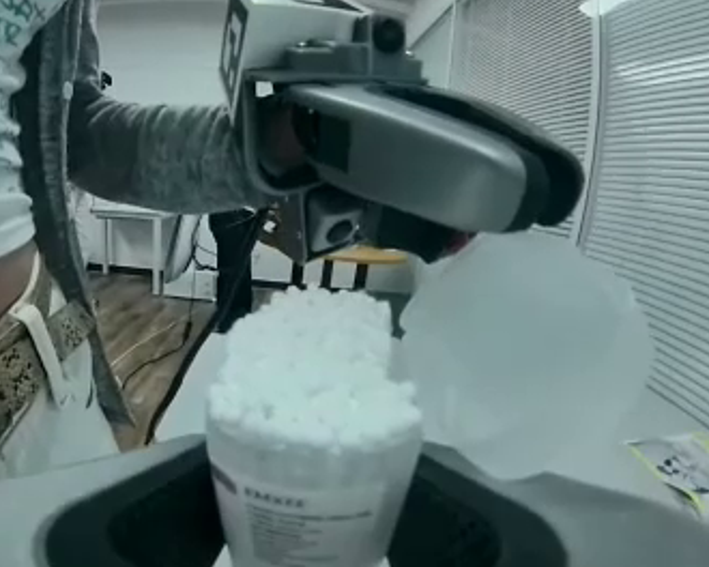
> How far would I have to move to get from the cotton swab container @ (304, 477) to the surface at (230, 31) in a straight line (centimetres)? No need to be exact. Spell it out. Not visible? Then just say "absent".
Nineteen centimetres
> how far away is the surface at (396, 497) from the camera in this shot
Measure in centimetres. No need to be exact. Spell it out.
Seven centimetres
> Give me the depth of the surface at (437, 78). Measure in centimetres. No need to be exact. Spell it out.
Two hundred eight centimetres
